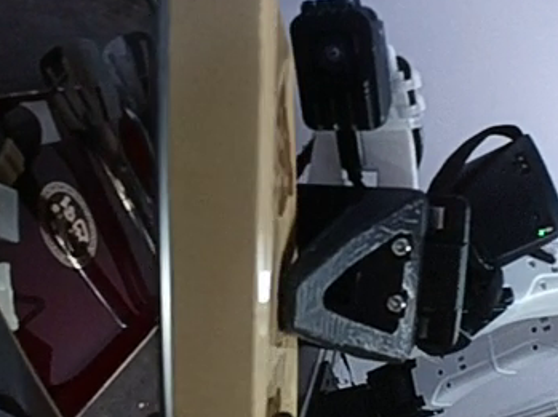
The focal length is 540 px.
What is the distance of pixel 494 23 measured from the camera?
0.715 m

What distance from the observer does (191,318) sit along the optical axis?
6.5 centimetres

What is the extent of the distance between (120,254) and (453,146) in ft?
1.838

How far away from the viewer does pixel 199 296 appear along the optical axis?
0.064 metres

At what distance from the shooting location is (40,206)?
0.953 ft

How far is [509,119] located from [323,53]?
0.628 meters

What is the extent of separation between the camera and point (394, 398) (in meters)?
0.613

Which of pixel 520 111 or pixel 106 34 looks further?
pixel 520 111

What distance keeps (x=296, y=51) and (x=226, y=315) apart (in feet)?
0.541

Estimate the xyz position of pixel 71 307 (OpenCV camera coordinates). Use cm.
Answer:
(-11.8, 5.9, 29.1)

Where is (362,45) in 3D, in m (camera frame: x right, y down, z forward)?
(0.033, -0.062, 0.199)

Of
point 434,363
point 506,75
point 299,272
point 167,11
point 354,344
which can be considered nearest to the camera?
point 167,11

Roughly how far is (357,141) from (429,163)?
0.583 meters

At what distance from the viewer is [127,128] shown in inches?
12.54

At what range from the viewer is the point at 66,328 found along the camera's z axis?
28.1cm

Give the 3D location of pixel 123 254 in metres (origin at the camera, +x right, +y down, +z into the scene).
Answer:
(-0.107, 0.033, 0.363)

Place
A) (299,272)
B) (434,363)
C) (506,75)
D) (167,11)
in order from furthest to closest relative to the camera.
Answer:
(506,75), (434,363), (299,272), (167,11)

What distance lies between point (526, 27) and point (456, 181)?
565 millimetres

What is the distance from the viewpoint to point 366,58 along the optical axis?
0.201 m

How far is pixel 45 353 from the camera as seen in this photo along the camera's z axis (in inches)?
10.17

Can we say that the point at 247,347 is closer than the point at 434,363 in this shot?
Yes

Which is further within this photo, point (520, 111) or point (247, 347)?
point (520, 111)
